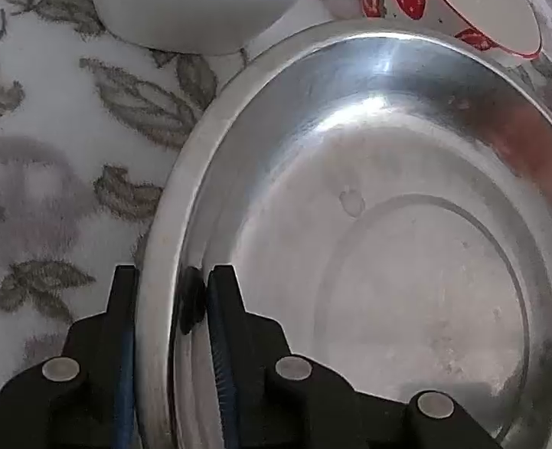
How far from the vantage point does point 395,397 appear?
0.535 feet

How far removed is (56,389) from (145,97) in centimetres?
13.6

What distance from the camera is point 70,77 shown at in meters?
0.167

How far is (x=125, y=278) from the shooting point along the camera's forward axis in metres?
0.105

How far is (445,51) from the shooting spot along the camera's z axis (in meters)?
0.176

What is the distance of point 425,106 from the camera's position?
19.1 centimetres

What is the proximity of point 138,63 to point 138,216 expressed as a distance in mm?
68

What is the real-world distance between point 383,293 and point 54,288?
4.56 inches

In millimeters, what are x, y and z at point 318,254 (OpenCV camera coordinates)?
(15, 10, 161)

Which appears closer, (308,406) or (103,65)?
(308,406)

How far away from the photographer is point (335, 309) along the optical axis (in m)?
0.160

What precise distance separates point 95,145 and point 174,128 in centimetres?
3.3

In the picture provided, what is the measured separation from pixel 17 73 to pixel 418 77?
0.533 ft

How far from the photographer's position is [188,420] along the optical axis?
112mm

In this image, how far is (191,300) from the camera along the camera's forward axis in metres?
0.116

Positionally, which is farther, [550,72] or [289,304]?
[550,72]

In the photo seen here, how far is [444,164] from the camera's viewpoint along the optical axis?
0.198 metres

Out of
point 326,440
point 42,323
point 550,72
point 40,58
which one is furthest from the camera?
point 550,72

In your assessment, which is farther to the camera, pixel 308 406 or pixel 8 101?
pixel 8 101

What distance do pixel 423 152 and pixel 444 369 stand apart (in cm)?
9.0

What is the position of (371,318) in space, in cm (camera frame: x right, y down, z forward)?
(3.5, 3.4, 16.6)

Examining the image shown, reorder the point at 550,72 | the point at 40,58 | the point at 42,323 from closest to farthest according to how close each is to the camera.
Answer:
the point at 42,323 < the point at 40,58 < the point at 550,72

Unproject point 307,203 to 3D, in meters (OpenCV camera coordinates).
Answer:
(0.011, -0.007, 0.162)
